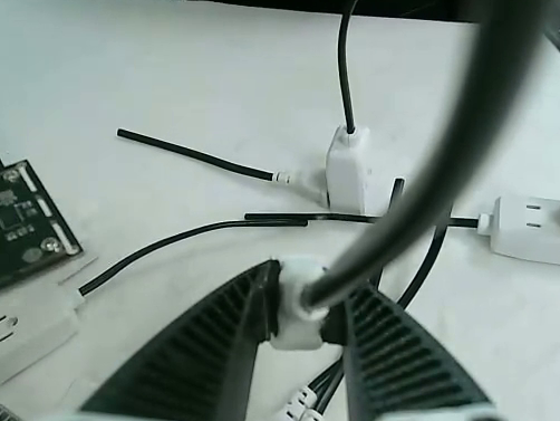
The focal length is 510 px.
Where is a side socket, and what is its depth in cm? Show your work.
Position in the image: (530, 230)
Endpoints: (534, 261), (542, 199)
Apparent size = √((542 - 534)² + (261 - 199)²) = 63 px
Actual size ≈ 3.2 cm
Distance from the camera = focal length · actual size / apparent size = 510 · 3.2 / 63 = 25.9 cm
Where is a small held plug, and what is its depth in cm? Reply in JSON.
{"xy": [296, 305], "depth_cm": 12.2}
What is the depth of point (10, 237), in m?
0.288
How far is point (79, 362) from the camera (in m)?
0.255
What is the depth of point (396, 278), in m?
0.264
